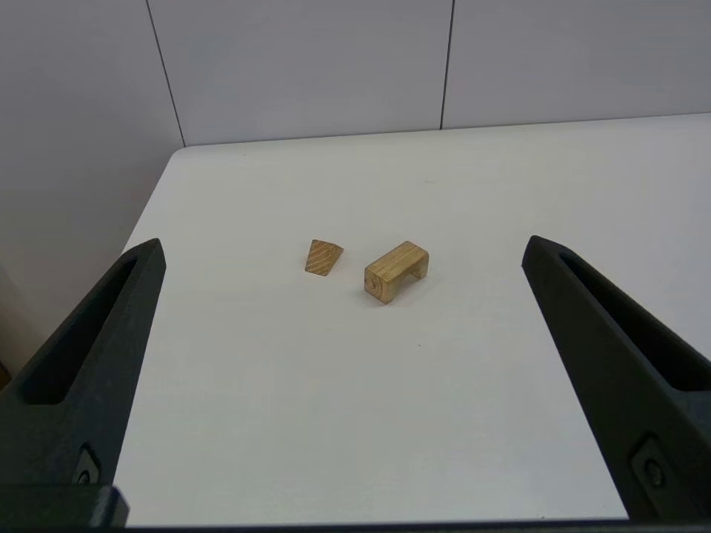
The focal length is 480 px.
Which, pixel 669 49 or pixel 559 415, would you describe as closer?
pixel 559 415

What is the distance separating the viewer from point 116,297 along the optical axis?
0.097 m

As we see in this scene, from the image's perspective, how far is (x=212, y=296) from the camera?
46.9cm

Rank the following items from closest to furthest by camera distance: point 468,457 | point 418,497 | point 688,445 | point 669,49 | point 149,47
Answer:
1. point 688,445
2. point 418,497
3. point 468,457
4. point 149,47
5. point 669,49

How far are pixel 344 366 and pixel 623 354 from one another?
32.6 cm

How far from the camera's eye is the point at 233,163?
0.682 meters

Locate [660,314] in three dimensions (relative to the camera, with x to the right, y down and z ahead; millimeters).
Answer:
(269, 43, 444)

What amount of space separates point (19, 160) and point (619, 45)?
0.913 meters

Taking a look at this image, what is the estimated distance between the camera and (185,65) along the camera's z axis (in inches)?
25.79

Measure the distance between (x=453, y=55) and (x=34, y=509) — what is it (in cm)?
72.4

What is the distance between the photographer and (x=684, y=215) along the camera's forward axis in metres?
0.562

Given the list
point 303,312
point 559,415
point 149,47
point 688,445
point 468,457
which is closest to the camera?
point 688,445

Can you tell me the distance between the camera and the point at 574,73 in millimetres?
708

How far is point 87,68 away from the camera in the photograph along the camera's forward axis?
25.36 inches

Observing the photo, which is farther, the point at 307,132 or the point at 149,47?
the point at 307,132

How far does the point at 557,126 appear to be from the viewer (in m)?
0.745

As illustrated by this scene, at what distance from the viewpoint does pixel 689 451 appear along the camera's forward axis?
0.239 feet

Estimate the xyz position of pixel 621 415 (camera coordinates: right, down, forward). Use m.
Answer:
(0.047, 0.027, 0.089)

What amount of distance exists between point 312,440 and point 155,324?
194 mm

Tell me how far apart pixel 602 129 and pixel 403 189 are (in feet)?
1.110

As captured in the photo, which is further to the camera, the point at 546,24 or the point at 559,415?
the point at 546,24

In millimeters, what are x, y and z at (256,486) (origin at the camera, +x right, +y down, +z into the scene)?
(-69, 152, 322)

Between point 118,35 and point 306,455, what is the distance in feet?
1.974
